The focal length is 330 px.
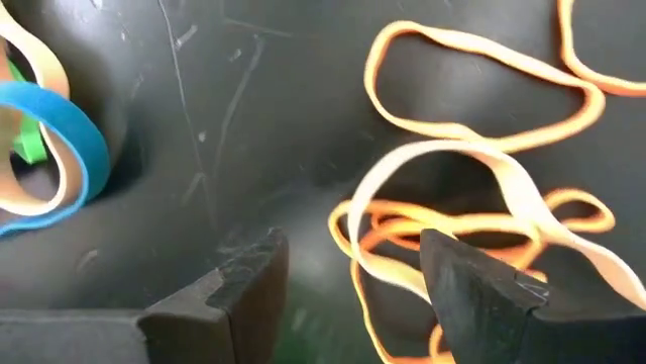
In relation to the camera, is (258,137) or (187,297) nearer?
(187,297)

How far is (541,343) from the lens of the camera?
0.180 ft

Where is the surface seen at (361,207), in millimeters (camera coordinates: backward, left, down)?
(-115, -13, 8)

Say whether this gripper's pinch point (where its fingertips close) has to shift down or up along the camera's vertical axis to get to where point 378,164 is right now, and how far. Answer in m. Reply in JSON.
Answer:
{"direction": "up", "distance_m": 0.027}

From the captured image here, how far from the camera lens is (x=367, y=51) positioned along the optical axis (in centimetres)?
11.5

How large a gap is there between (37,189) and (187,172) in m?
0.07

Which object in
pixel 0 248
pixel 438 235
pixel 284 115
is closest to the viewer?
pixel 438 235

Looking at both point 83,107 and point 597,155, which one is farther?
point 83,107

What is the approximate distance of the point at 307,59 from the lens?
0.390 ft

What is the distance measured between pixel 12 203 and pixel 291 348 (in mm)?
137

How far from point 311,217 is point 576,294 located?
105mm

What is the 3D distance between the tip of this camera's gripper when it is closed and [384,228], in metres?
0.02

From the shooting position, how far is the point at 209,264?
0.15 meters

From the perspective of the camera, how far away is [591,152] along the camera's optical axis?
0.11 meters

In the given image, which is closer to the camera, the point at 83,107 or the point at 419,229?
the point at 419,229

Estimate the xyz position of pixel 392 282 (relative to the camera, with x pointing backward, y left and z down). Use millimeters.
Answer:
(-136, -28, 41)

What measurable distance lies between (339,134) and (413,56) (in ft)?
0.12

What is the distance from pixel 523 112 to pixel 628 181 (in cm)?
4.3

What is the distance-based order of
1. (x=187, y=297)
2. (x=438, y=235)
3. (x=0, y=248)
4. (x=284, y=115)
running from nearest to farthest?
1. (x=187, y=297)
2. (x=438, y=235)
3. (x=284, y=115)
4. (x=0, y=248)

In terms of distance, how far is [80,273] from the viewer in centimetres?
16.6

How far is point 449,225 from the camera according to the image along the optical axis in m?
0.12

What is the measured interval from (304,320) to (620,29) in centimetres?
15.7

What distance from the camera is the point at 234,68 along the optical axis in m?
0.12

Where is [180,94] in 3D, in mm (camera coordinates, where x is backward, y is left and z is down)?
(-132, 59, -37)

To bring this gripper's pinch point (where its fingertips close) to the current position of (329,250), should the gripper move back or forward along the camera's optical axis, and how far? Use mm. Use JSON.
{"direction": "forward", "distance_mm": 28}

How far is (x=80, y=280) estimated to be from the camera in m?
0.17

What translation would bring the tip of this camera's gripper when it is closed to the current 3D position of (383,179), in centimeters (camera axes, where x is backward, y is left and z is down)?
(-0.9, -1.1, -2.1)
